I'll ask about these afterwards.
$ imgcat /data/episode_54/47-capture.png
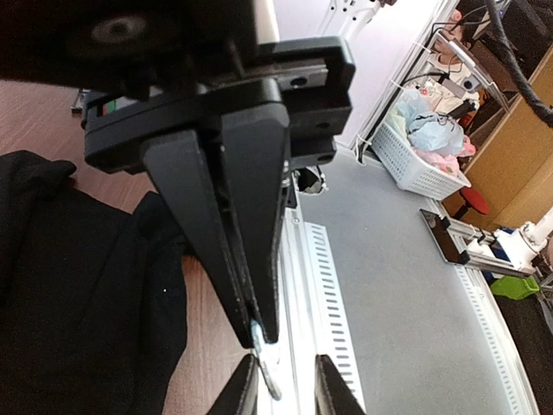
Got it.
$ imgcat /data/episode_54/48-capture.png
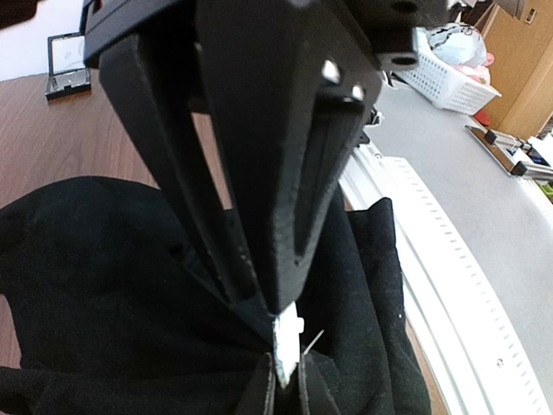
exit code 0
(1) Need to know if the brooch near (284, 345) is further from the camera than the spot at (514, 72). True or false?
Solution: false
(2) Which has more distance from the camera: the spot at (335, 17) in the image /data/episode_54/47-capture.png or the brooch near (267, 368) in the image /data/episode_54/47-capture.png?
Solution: the spot at (335, 17) in the image /data/episode_54/47-capture.png
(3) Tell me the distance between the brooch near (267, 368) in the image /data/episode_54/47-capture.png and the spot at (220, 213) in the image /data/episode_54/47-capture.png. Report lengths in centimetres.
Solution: ~5.5 cm
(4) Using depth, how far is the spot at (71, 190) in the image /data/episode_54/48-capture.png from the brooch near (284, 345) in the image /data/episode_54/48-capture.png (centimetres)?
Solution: ~18.2 cm
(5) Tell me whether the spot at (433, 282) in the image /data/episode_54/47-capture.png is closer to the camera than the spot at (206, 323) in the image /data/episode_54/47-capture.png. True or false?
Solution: false
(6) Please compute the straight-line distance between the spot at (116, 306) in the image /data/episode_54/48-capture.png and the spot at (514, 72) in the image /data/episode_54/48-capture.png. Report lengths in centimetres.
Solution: ~288.8 cm
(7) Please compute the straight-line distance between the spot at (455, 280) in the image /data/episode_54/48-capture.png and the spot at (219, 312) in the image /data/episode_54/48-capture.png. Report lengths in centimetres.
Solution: ~22.7 cm
